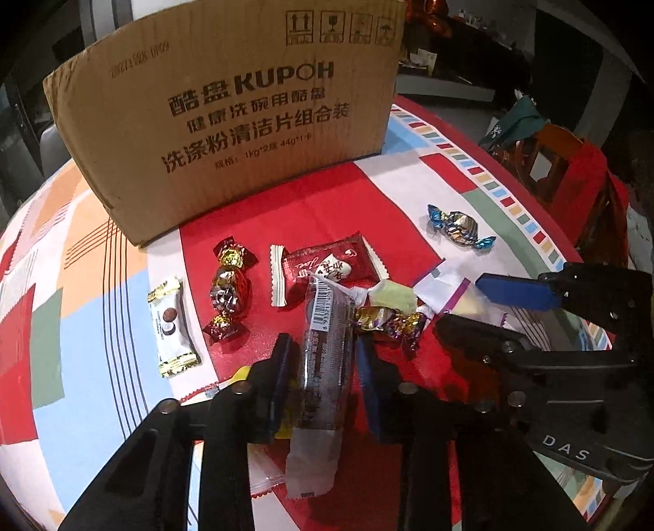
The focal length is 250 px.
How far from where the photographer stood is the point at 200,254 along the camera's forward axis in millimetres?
158

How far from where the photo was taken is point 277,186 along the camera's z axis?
0.191 meters

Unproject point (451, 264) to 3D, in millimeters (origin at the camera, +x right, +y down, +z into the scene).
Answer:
(88, -10, 159)

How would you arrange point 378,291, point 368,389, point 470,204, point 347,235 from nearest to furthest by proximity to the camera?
point 368,389 → point 378,291 → point 347,235 → point 470,204

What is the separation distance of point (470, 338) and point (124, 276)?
0.744 ft

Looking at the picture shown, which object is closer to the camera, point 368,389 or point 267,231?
point 368,389

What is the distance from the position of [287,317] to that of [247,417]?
0.234 feet

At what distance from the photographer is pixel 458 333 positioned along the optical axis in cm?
11.2

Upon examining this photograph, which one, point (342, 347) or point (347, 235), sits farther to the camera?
point (347, 235)

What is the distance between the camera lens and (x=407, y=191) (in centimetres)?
19.4

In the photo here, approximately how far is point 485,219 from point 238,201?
208mm

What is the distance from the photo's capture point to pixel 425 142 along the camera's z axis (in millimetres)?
242

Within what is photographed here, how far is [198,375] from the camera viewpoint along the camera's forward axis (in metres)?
0.119

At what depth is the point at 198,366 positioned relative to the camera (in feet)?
0.397

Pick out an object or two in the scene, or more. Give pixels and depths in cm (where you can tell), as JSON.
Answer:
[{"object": "pale green candy", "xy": [393, 296], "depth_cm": 13.4}, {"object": "table", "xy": [102, 286]}, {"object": "white-and-gold chocolate packet", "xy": [171, 326], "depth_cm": 12.2}, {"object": "cardboard box", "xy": [229, 122], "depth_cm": 12.4}, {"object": "red candy sachet", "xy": [327, 265], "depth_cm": 13.3}, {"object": "gold-purple foil candy", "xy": [388, 322], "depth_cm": 12.0}]

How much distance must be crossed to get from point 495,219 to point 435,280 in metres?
0.110

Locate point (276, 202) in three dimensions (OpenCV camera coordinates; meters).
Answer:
(-0.036, -0.057, 0.182)

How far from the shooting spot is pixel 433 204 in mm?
188
